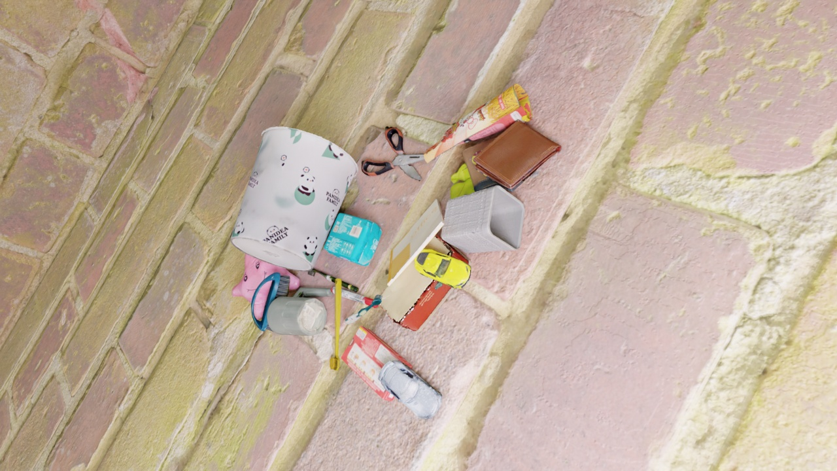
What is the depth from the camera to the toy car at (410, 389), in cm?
101.4
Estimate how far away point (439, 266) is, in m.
0.99
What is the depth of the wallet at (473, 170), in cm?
109.8
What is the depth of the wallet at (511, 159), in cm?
105.0
